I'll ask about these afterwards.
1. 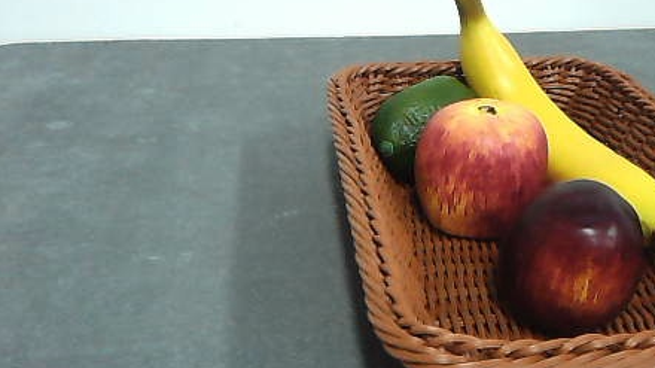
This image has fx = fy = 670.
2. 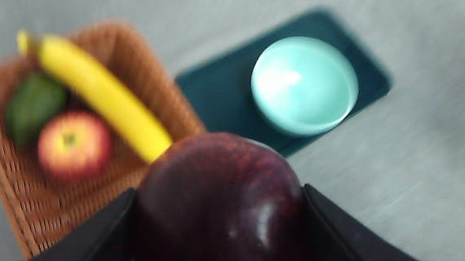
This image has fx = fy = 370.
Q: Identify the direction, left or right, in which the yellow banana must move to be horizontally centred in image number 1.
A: Left
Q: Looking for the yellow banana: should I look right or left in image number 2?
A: Left
